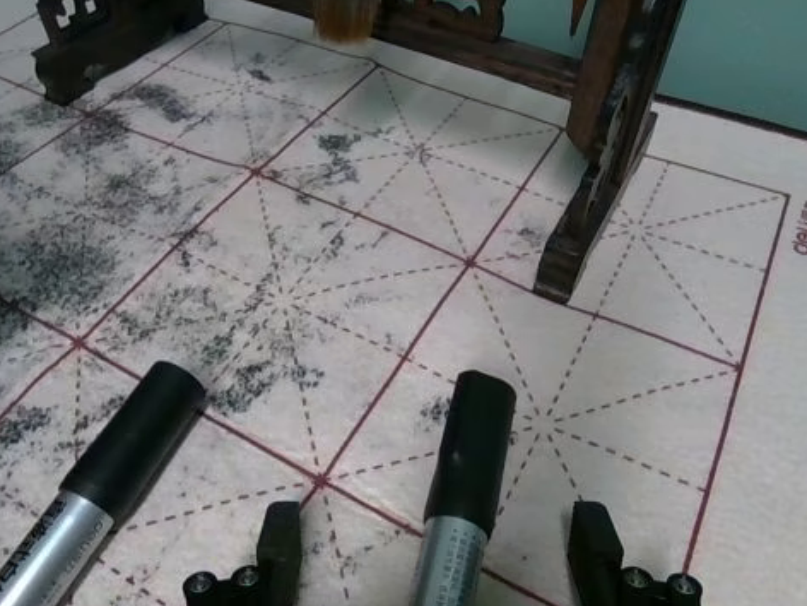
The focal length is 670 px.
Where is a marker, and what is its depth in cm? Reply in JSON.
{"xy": [471, 430], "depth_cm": 18.6}
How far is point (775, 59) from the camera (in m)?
0.300
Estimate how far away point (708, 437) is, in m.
0.206
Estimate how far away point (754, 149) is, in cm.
29.6
